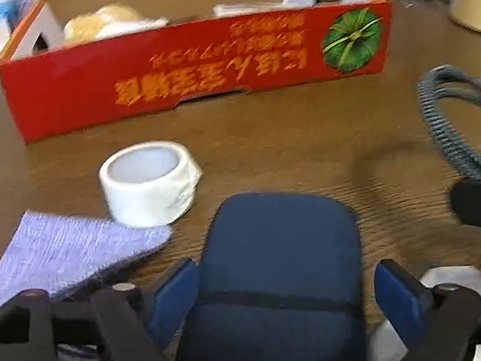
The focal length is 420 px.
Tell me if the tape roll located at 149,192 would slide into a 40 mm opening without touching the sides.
Nope.

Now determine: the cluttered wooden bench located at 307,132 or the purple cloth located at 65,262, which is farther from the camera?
Of the cluttered wooden bench located at 307,132 and the purple cloth located at 65,262, the one farther from the camera is the cluttered wooden bench.

